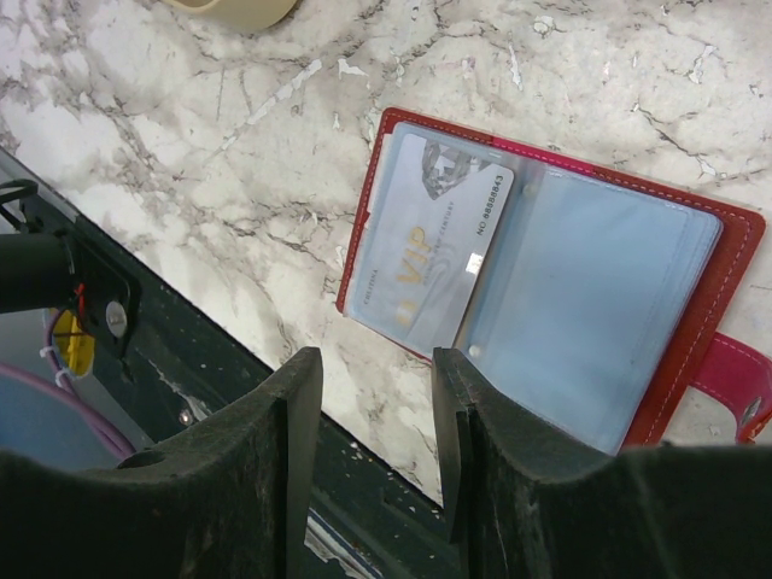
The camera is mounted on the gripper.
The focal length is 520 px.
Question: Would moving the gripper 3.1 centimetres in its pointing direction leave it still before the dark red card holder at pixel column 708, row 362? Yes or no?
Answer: No.

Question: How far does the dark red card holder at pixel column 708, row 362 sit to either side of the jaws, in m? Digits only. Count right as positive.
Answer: 0.113

